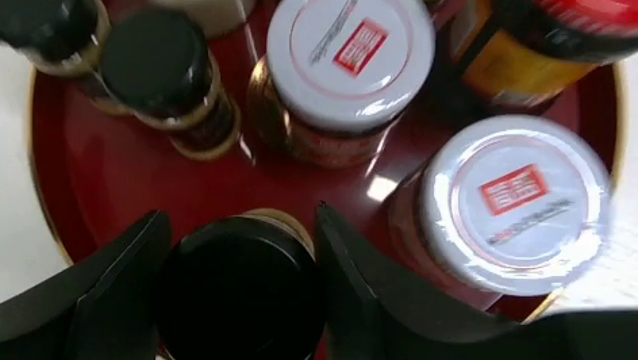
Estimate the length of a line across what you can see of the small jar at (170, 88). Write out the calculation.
Physical size ≈ 3.7 cm
Opposite edges: (140, 119), (208, 50)
Apparent size = √((208 − 140)² + (119 − 50)²) = 97 px
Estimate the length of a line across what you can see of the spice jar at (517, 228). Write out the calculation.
Physical size ≈ 6.0 cm
Opposite edges: (443, 146), (567, 282)
Apparent size = √((567 − 443)² + (282 − 146)²) = 184 px
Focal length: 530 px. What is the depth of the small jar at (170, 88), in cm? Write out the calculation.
Depth = focal length × physical size / apparent size = 530 × 3.7 / 97 = 20.2 cm
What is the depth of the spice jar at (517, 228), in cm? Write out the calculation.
Depth = focal length × physical size / apparent size = 530 × 6.0 / 184 = 17.3 cm
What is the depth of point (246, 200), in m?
0.284
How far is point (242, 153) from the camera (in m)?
0.290
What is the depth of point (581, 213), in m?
0.176
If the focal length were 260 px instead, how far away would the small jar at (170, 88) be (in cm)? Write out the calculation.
Depth = focal length × physical size / apparent size = 260 × 3.7 / 97 = 9.9 cm
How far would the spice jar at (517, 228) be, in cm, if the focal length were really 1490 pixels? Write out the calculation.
Depth = focal length × physical size / apparent size = 1490 × 6.0 / 184 = 48.6 cm
